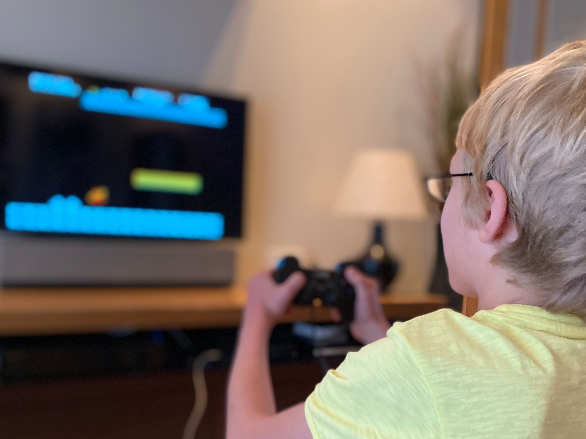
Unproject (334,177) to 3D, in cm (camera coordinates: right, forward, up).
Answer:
(16, 202, 16)

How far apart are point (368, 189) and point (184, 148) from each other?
64cm

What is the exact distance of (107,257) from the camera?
1550 millimetres

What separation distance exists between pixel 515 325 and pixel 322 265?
1.61 meters

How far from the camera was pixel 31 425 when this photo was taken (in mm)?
1237

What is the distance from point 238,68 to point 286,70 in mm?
189

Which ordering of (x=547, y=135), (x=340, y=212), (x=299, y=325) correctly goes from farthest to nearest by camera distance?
(x=340, y=212) > (x=299, y=325) > (x=547, y=135)

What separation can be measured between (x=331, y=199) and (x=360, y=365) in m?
1.63

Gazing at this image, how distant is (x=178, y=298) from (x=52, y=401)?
40 centimetres

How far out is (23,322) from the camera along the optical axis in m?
1.21

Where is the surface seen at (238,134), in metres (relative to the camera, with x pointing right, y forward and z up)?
(-0.19, 1.77, 0.29)

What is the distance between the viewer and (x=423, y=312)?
1.80 feet

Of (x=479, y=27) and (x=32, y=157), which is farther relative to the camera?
(x=479, y=27)

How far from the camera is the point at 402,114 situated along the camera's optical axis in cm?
211

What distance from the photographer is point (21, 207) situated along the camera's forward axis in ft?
4.82

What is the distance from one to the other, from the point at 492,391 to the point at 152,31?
165cm

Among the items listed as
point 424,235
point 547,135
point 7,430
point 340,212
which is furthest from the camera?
point 424,235

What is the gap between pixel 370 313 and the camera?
0.72 metres

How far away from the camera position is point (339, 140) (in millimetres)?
2017

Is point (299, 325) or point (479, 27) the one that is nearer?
point (299, 325)

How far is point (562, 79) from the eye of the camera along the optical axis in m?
0.39

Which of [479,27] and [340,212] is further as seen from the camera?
[479,27]

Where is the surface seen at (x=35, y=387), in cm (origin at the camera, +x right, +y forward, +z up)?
(-62, 124, -41)
